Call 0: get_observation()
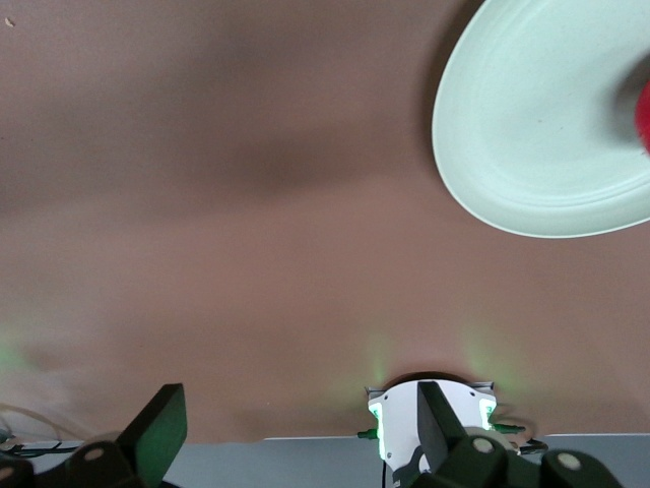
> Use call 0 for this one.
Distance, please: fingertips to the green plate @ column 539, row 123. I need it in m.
0.246 meters
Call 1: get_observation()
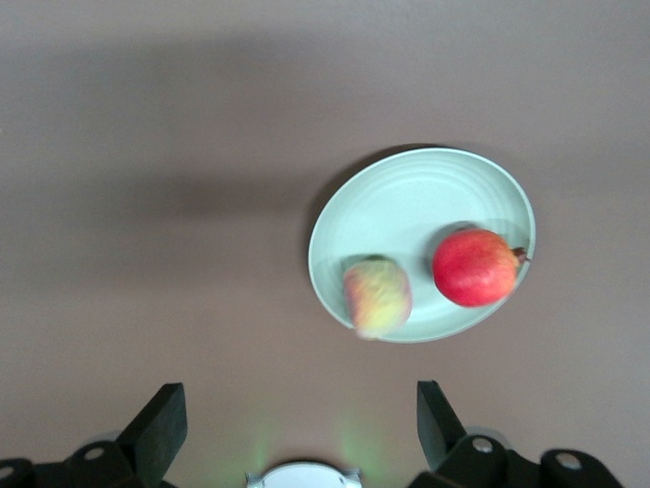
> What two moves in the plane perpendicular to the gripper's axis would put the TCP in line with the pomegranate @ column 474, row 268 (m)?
0.141 meters right and 0.019 meters up
